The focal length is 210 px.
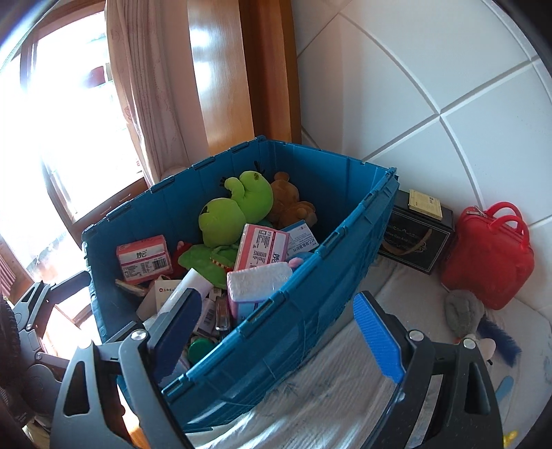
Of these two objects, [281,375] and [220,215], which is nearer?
[281,375]

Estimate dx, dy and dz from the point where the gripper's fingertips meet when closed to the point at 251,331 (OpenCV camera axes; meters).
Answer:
(-0.022, 0.049, 0.042)

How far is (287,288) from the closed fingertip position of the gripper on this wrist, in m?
0.073

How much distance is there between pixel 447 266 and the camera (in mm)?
441

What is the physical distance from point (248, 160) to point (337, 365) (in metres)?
0.574

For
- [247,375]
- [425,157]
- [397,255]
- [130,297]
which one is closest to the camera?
[247,375]

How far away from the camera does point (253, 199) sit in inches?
19.07

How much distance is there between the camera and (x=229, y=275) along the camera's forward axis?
0.270 meters

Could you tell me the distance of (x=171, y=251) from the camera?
0.485m

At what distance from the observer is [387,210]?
34.3cm

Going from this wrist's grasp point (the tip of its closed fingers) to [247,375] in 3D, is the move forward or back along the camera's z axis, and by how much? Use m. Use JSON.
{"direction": "forward", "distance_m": 0.032}

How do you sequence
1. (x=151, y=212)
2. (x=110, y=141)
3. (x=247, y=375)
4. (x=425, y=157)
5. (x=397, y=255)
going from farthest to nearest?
(x=110, y=141), (x=397, y=255), (x=425, y=157), (x=151, y=212), (x=247, y=375)

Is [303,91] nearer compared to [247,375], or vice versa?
[247,375]

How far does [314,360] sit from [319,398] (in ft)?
0.291

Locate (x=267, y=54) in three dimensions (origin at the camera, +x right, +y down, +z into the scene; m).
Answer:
(-0.024, -0.548, 0.477)

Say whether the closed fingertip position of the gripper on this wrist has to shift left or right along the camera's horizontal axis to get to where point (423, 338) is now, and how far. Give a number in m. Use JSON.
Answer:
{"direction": "right", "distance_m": 0.063}

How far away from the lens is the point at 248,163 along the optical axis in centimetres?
57.9

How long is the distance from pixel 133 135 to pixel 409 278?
1.487m

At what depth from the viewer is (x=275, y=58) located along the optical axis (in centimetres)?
47.4

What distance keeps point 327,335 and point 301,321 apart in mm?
295

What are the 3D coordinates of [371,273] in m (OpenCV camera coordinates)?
(0.276, 0.115, 0.560)

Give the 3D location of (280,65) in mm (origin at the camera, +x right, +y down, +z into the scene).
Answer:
(15, -497, 482)

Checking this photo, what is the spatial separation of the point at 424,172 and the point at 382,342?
620mm

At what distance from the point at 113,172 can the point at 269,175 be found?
128.1cm

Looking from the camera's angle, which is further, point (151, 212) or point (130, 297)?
point (151, 212)

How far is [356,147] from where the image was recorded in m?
0.611

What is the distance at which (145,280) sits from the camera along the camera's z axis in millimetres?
388
